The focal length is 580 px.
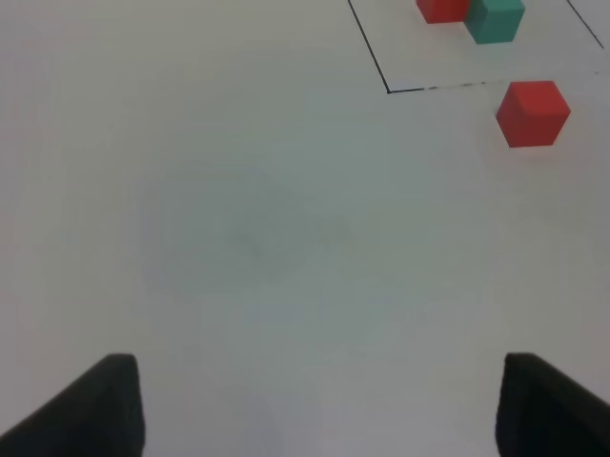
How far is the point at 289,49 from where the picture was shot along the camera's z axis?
57.0 centimetres

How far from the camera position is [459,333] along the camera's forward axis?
1.289ft

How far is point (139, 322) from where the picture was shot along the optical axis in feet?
1.278

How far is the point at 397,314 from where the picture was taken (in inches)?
15.73

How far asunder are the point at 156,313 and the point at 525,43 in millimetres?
447

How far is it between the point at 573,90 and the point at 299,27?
10.65 inches

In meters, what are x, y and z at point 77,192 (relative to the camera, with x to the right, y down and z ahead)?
(-0.176, -0.026, 0.454)

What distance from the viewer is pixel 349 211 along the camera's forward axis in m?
0.452

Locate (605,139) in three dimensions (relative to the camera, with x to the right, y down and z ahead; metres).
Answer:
(0.262, -0.075, 0.509)

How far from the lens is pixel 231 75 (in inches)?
21.42

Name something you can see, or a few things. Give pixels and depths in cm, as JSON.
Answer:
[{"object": "red cube", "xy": [533, 113], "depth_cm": 47.5}]

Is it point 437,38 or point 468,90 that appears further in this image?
point 437,38

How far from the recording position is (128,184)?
46.1 centimetres

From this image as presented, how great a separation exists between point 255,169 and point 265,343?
0.154 m

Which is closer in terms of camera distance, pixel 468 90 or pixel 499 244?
pixel 499 244

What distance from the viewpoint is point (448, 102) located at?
531mm

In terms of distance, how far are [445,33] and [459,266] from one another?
0.925 ft

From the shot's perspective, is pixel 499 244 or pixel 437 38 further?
pixel 437 38
